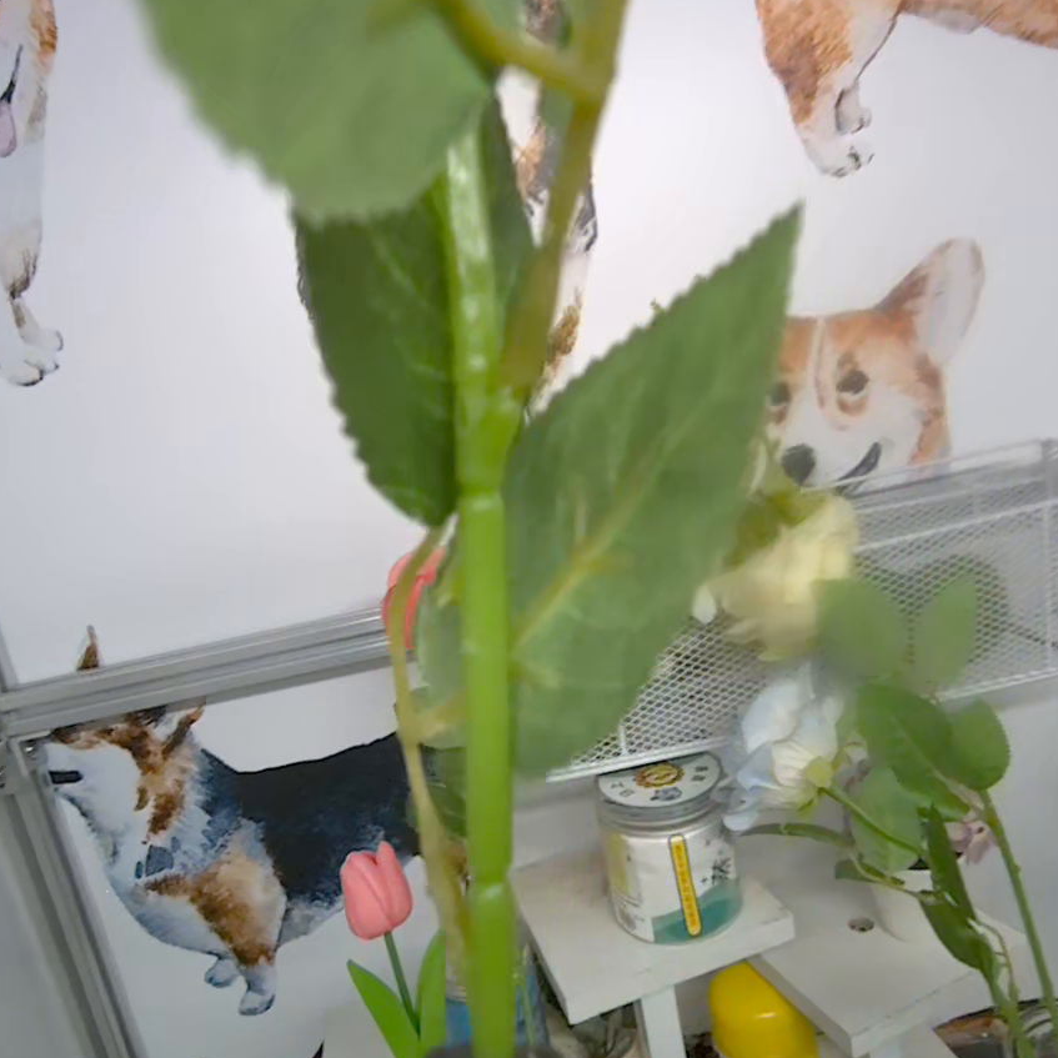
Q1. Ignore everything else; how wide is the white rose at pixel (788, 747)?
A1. 5.1 cm.

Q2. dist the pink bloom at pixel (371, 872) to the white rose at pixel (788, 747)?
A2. 22.7 cm.

